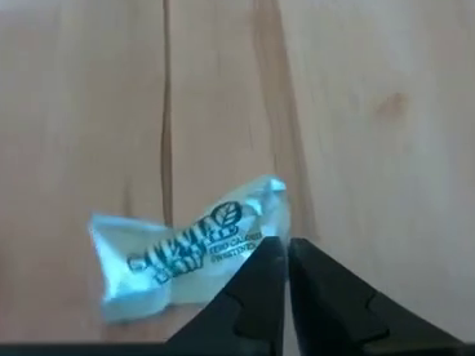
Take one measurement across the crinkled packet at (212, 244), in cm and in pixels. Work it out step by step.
Real span ≈ 5.4 cm
Endpoints: (102, 269), (290, 227)
Span in the image = sqrt((290 - 102)^2 + (269 - 227)^2) = 193 px
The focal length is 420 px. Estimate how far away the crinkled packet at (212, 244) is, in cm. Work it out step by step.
Depth = focal length * real span / span in the image = 420 * 5.4 / 193 = 11.8 cm
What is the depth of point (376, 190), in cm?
13.0
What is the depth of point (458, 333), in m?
0.11
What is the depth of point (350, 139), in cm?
13.7
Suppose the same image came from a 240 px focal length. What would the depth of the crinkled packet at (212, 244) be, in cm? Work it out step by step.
Depth = focal length * real span / span in the image = 240 * 5.4 / 193 = 6.7 cm
